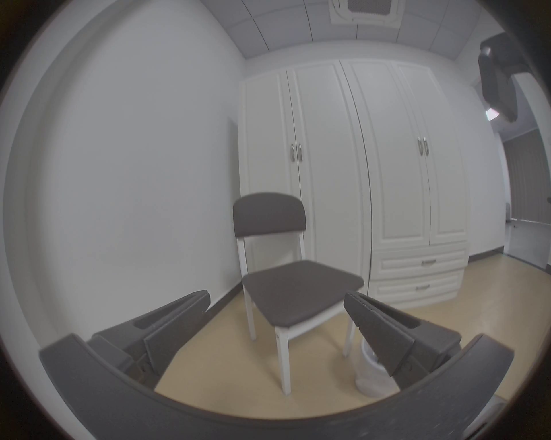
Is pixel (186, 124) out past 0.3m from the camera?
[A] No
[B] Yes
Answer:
[B] Yes
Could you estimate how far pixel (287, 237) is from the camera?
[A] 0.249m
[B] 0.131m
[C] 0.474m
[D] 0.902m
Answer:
[D] 0.902m
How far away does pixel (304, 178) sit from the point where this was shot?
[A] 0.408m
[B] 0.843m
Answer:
[B] 0.843m
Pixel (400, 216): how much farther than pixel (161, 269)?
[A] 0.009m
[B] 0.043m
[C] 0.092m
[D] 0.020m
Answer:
[C] 0.092m
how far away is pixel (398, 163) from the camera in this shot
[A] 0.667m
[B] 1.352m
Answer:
[A] 0.667m
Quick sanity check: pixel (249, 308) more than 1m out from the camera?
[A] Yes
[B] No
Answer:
[B] No
